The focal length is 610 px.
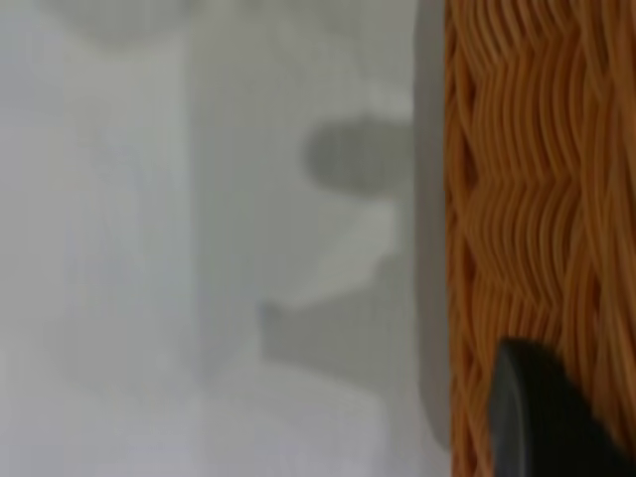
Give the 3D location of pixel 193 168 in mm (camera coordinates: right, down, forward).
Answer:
(-52, -31, 243)

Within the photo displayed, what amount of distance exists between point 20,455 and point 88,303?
8.0 centimetres

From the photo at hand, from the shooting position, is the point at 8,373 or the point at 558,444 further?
the point at 8,373

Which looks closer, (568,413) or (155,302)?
(568,413)

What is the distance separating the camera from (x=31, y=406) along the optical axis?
27.2 cm

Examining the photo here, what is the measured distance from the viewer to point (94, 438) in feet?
0.883

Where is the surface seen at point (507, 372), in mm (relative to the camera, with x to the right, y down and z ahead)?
(34, 24, 116)

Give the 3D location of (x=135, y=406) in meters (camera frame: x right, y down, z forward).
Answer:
(-0.081, 0.069, 0.263)

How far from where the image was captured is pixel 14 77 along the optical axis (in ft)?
0.820

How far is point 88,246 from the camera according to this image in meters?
0.258

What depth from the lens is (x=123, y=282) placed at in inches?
10.18

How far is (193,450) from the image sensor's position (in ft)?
0.860

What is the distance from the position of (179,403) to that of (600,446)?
0.203 m

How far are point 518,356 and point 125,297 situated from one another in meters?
0.187

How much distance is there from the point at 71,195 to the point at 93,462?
0.117 meters

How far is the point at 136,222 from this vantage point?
0.252 m

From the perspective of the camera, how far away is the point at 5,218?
261 millimetres

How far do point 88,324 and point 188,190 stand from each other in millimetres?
74

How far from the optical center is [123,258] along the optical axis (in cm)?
25.7

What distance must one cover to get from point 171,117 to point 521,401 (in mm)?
183
